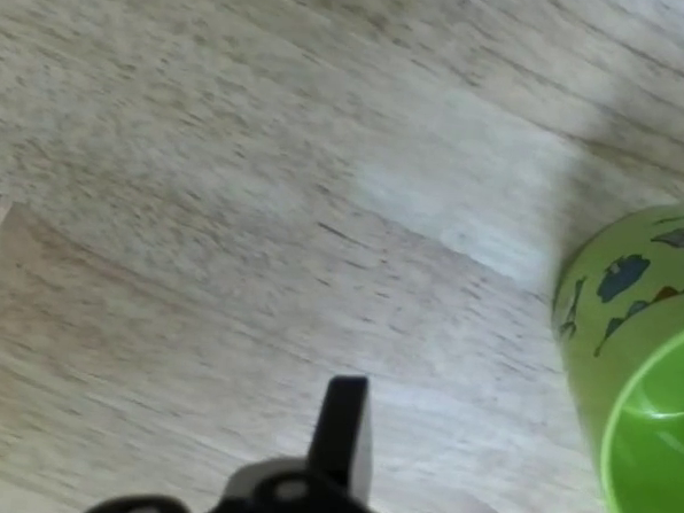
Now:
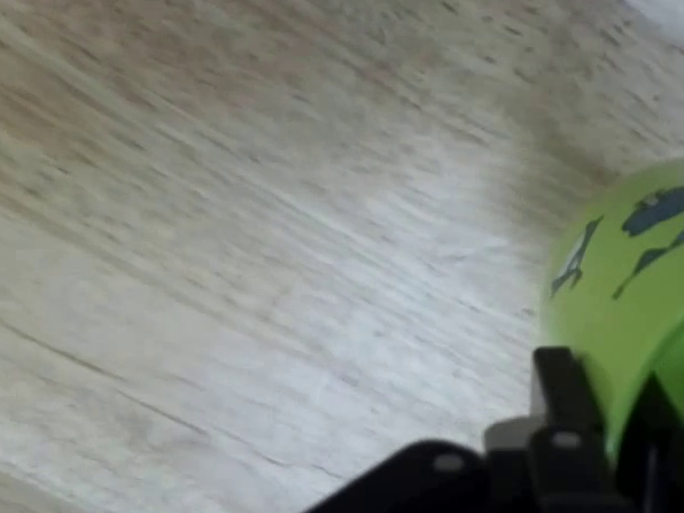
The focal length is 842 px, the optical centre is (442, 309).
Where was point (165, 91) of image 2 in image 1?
[93, 369]
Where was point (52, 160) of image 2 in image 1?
[7, 429]
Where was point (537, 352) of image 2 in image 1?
moved
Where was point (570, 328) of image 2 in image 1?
moved
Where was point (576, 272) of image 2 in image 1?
moved
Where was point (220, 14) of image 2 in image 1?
[130, 306]
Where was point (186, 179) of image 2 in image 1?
[120, 435]
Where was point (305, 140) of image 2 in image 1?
[216, 396]
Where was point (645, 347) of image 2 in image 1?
moved
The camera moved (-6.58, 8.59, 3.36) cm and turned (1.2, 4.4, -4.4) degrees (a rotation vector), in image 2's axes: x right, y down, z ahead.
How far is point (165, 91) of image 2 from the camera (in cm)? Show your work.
In image 1: (93, 369)
Lens distortion: small
Without the rotation = (93, 369) rotated by (-1.2, -4.4, 4.4) degrees = (10, 359)
Shift in y = 359 - 91 = 268 px
Pixels from centre = 359 - 309 = 50 px
Depth = (focal length · move down - pixels from centre · move ahead) / shift = (842 · 8.59 - 50 · 3.36) / 268 = (7232.78 - 168) / 268 = 7064.78 / 268 = 26.4 cm
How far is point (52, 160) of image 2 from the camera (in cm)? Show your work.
In image 1: (7, 429)
Lens distortion: small
Without the rotation = (7, 429) rotated by (-1.2, -4.4, 4.4) degrees = (-89, 415)
Shift in y = 415 - 160 = 255 px
Pixels from centre = 415 - 309 = 106 px
Depth = (focal length · move down - pixels from centre · move ahead) / shift = (842 · 8.59 - 106 · 3.36) / 255 = (7232.78 - 356.16) / 255 = 6876.62 / 255 = 27.0 cm
